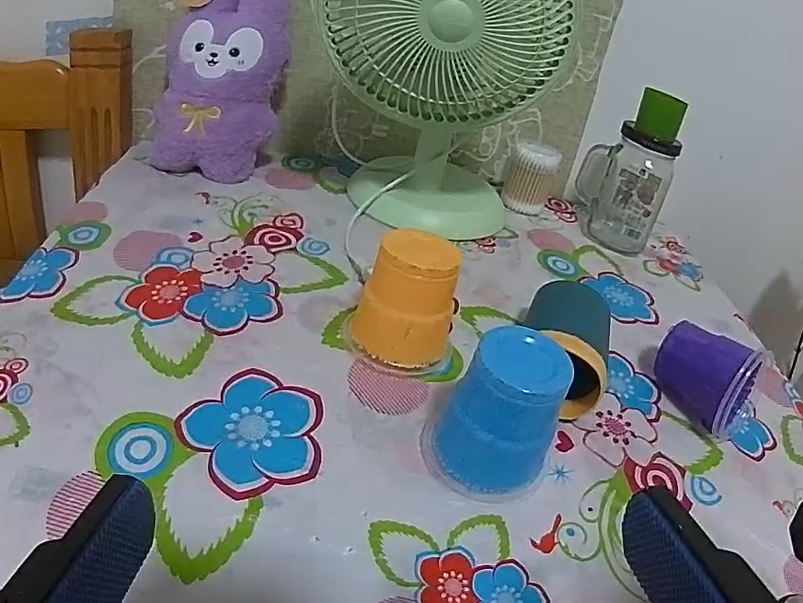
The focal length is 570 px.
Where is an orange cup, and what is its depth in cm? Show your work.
Pixel: (407, 303)
Edges: (388, 366), (432, 234)
Apparent size = sqrt((432 - 388)^2 + (366 - 234)^2) = 139 px
Actual size: about 9.1 cm
Distance from the camera = focal length * actual size / apparent size = 570 * 9.1 / 139 = 37.3 cm
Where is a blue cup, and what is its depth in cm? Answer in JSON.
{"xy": [497, 413], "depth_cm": 27.6}
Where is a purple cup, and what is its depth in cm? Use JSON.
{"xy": [710, 368], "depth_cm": 36.3}
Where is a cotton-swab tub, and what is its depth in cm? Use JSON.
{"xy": [529, 175], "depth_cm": 62.3}
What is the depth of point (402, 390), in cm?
36.6
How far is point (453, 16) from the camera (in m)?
0.39
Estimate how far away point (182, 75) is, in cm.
52.4
